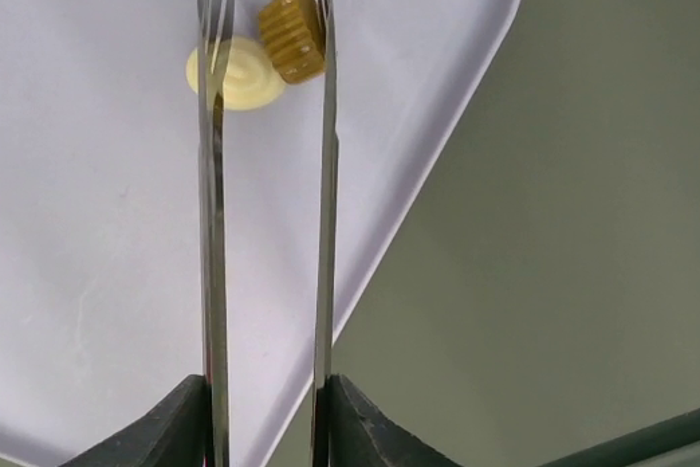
Q1. Suppose the lavender tray at <54, 227> gets flicked horizontally so it crosses the whole picture before leaving. Does it go right or left?
A1. Right.

Q2. To bring the lavender tray at <54, 227> to the middle of the view, should the viewport pan left or right?
A2. Left.

